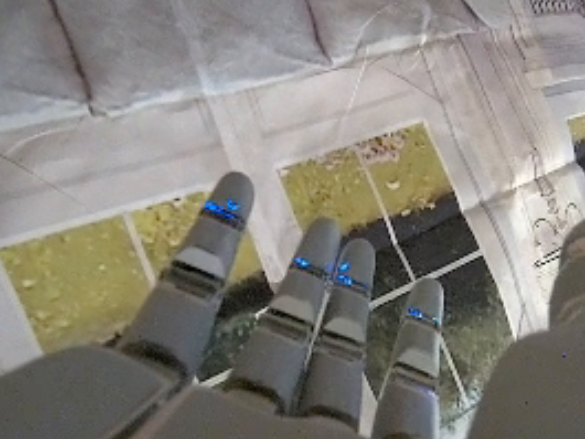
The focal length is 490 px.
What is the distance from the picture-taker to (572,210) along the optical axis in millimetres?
485

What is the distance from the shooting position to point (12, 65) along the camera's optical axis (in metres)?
0.366

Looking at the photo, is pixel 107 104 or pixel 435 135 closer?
pixel 107 104

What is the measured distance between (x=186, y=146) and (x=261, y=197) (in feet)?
0.206

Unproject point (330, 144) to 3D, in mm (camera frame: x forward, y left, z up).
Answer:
(434, -36, 57)

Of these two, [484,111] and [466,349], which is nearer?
[466,349]

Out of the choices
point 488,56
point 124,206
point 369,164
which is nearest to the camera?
point 124,206

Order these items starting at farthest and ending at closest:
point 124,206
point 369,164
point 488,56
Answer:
point 488,56, point 369,164, point 124,206

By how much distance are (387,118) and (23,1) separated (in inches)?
10.52

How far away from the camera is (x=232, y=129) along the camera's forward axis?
40.8 cm

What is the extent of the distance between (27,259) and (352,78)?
278mm

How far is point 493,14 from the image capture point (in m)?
0.537

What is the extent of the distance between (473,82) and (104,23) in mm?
316

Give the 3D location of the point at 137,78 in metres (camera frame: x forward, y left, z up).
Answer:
(0.390, 0.102, 0.087)

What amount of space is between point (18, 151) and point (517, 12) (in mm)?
500

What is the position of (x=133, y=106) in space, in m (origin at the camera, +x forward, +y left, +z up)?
(0.385, 0.104, 0.068)

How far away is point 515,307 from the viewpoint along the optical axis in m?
0.424

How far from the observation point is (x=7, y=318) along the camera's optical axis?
33.6cm

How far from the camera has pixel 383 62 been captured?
1.516 ft

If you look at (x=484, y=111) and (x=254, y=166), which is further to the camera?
(x=484, y=111)

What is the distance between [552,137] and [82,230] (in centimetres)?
44.6

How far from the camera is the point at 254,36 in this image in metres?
0.428

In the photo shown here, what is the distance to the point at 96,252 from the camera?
36.0cm
